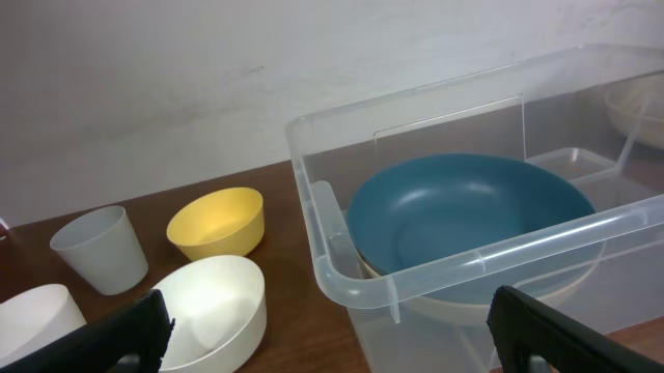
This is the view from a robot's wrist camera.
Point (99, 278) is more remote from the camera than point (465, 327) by 17.5 centimeters.
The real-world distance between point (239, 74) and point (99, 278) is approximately 36.1 centimeters.
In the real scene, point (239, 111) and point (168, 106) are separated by 11.8 centimeters, point to point.
